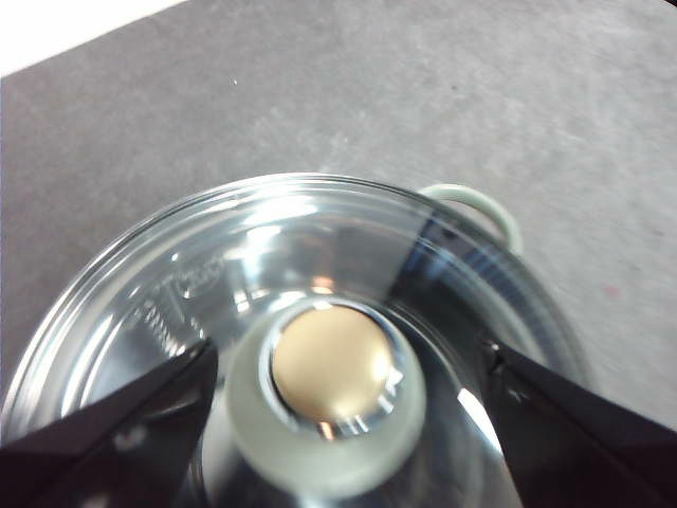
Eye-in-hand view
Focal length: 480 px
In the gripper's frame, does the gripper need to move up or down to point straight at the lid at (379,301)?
down
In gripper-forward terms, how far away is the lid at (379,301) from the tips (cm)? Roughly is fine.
15
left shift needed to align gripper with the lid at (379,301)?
Nope.
